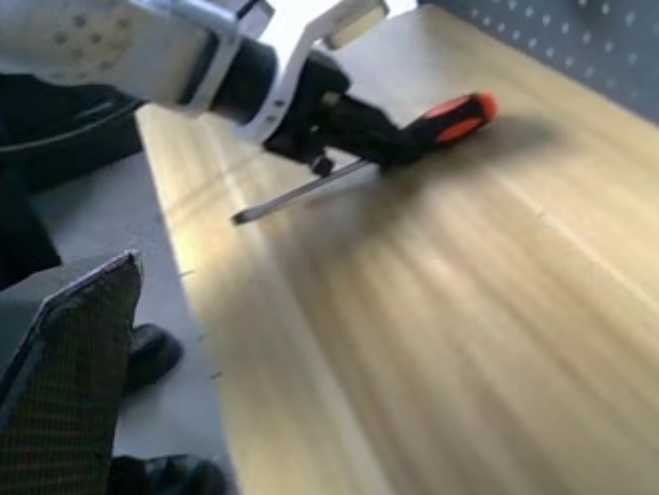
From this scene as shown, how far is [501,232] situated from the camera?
0.444 m

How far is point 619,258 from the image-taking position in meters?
0.397

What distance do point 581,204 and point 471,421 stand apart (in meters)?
0.161

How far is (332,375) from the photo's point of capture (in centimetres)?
39.1

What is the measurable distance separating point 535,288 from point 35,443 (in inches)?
13.90

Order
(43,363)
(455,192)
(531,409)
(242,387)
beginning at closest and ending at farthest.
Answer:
(43,363) → (531,409) → (242,387) → (455,192)

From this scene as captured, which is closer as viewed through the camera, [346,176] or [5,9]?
[5,9]

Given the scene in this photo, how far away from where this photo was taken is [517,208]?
0.458 m

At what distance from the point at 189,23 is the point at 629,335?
260 mm

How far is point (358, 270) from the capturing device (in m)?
0.452

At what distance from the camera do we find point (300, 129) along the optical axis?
0.457 m

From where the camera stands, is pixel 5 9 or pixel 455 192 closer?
pixel 5 9

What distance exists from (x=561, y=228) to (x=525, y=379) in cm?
11.0

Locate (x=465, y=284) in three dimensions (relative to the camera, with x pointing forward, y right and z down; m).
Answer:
(0.415, 0.071, 0.019)

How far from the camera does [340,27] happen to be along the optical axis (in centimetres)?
43.1

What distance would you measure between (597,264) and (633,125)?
0.441 feet

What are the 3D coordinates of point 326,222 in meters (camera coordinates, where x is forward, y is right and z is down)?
(0.503, -0.002, -0.017)

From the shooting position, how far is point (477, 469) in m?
0.323

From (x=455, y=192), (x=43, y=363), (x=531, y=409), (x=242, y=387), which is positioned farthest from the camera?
(x=455, y=192)

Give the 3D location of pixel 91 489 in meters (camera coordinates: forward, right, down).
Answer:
(0.083, -0.025, 0.025)

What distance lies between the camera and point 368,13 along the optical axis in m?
0.435

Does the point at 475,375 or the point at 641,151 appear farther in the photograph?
the point at 641,151

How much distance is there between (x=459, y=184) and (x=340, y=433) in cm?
19.8
